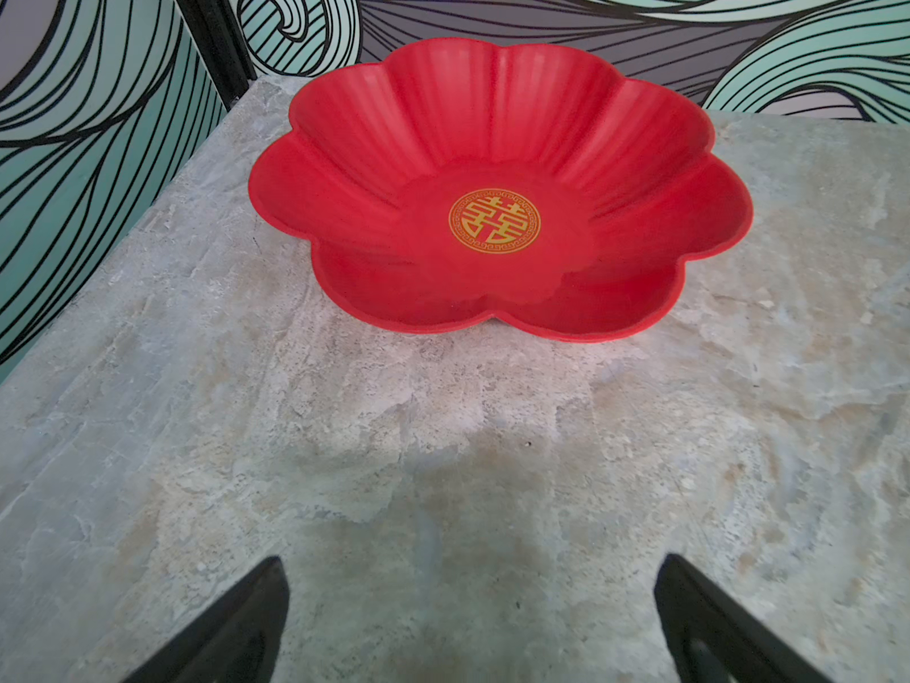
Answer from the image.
The sideways direction that takes the gripper toward the red flower-shaped fruit bowl seen at 511,183 is right.
As seen in the photo, from the gold round emblem seen at 492,217 the gripper is off to the left.
